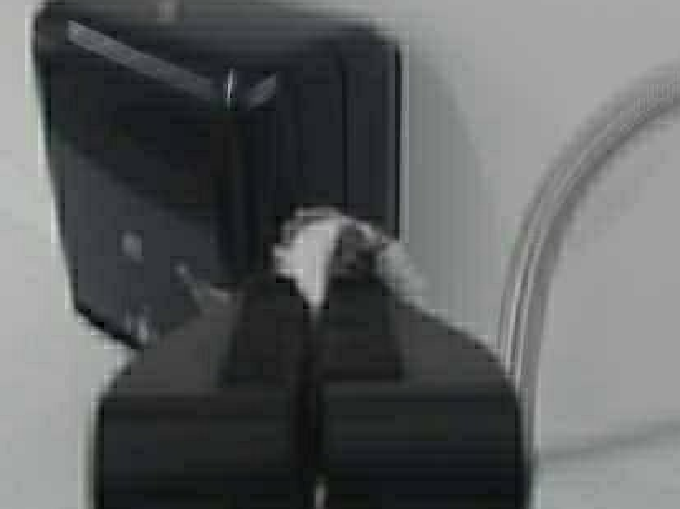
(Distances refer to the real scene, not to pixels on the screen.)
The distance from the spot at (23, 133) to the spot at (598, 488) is 738 millimetres.
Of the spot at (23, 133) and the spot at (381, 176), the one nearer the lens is the spot at (381, 176).
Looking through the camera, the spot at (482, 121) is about 744 millimetres away.
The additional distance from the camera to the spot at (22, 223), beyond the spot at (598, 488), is 500 millimetres.
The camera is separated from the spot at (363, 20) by 790 millimetres.
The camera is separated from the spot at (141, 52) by 759 millimetres.
